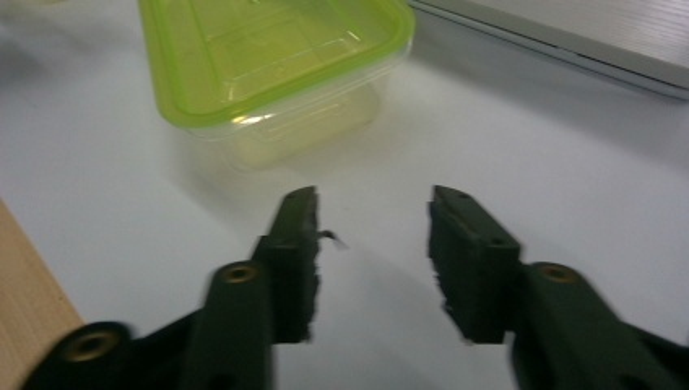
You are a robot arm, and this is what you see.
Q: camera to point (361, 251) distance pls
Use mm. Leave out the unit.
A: 150
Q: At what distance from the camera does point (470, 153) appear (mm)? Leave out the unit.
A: 167
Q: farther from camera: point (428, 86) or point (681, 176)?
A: point (428, 86)
